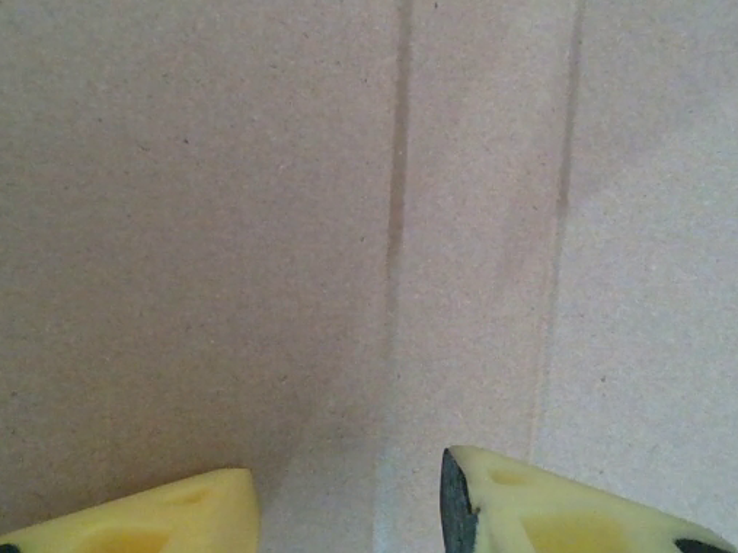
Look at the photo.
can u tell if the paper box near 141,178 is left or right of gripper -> left
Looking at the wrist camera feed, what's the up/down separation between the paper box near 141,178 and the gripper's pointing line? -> up by 1.9 inches
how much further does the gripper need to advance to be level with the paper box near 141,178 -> approx. 0.3 inches
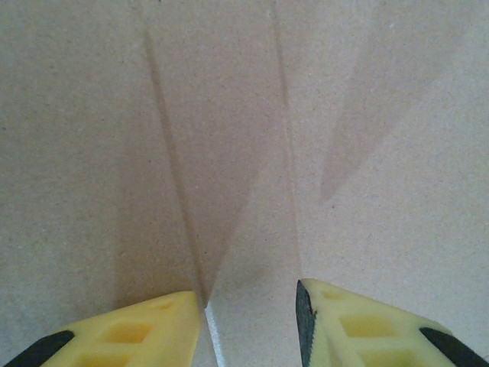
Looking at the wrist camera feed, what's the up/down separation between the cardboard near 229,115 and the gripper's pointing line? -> up by 2.0 inches
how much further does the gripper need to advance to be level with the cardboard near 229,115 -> approx. 0.8 inches
